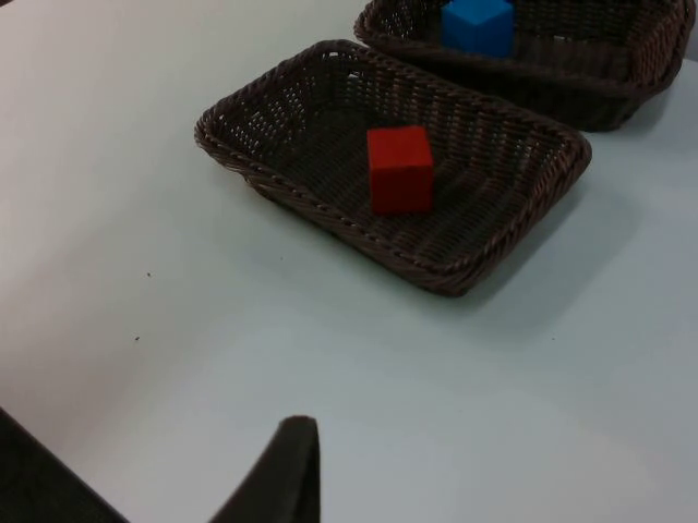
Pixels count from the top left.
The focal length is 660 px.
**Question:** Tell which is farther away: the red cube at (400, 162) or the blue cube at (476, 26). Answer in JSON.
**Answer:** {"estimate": "blue cube"}

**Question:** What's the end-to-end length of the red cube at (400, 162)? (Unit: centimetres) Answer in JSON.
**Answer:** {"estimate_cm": 6.8}

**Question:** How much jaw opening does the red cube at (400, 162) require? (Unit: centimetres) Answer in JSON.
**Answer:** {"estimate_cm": 4.8}

